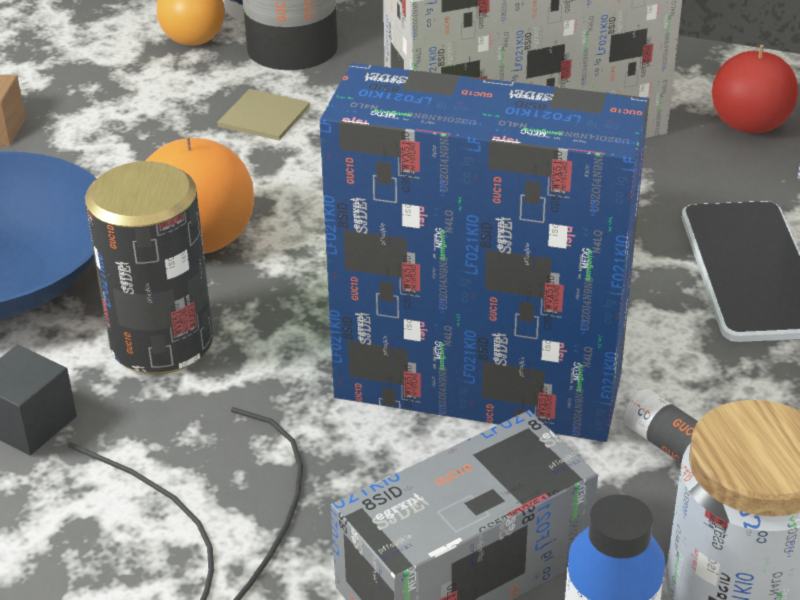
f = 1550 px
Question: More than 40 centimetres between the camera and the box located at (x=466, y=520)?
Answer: yes

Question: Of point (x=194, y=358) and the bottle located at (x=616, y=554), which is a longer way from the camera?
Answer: point (x=194, y=358)

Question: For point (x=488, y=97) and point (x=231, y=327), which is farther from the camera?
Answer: point (x=231, y=327)

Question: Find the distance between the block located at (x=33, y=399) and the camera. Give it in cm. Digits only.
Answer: 90.2

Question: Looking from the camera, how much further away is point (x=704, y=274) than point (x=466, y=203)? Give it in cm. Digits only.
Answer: 19.8

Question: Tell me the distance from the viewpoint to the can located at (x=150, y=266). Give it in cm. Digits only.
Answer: 91.7

